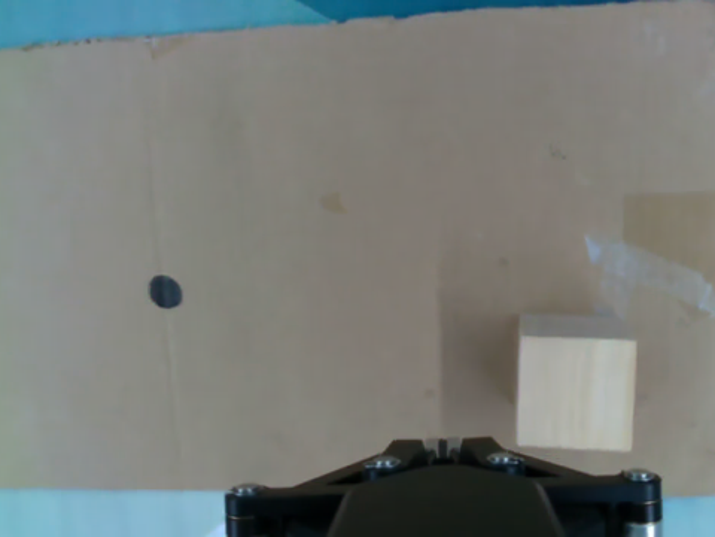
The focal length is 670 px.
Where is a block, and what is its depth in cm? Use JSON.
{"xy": [577, 349], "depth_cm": 34.8}
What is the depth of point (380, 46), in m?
0.398
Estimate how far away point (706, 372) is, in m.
0.404
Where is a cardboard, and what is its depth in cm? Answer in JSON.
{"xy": [391, 181], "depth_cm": 40.7}
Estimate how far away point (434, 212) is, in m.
0.407
